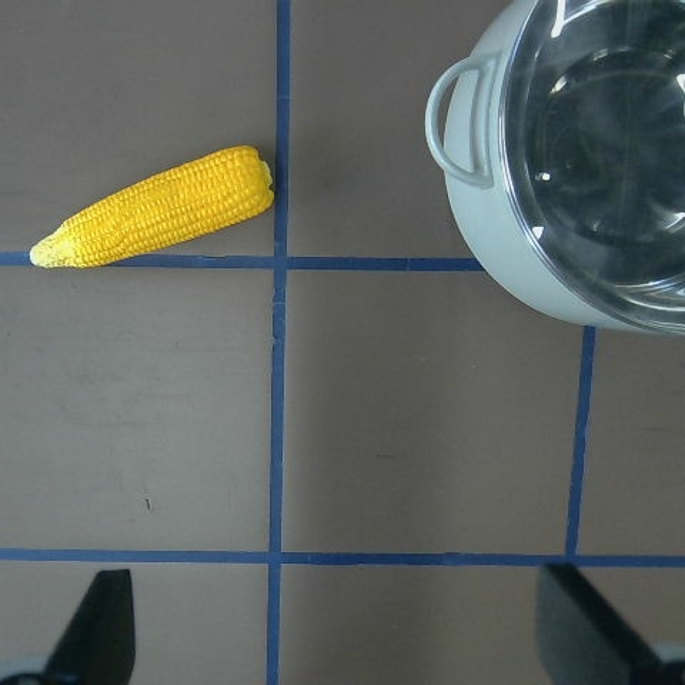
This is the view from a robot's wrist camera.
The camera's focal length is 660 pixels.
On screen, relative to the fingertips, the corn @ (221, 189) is higher.
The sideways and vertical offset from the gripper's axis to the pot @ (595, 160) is 19.7 cm right and 14.9 cm up.
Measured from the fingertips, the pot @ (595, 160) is 38.1 cm away.
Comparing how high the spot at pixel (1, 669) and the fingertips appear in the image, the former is lower.
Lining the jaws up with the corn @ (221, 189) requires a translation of 5.1 cm left and 13.3 cm up.
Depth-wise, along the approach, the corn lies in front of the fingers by 30.7 cm.
